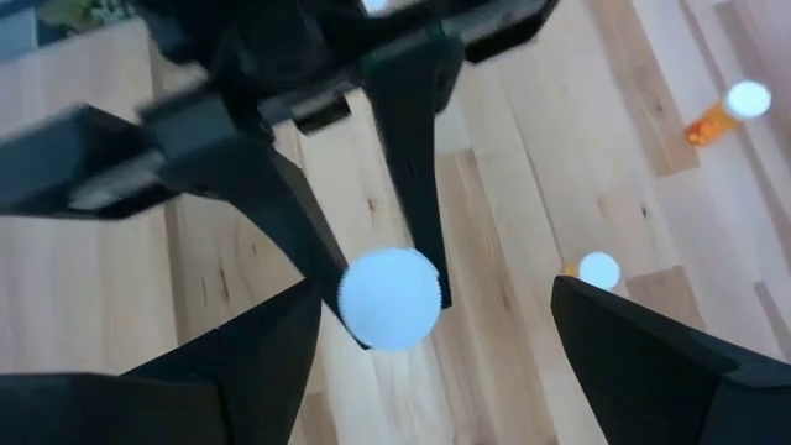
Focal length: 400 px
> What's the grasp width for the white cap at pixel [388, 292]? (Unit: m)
About 0.026 m
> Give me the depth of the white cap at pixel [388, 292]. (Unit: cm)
About 10.4 cm
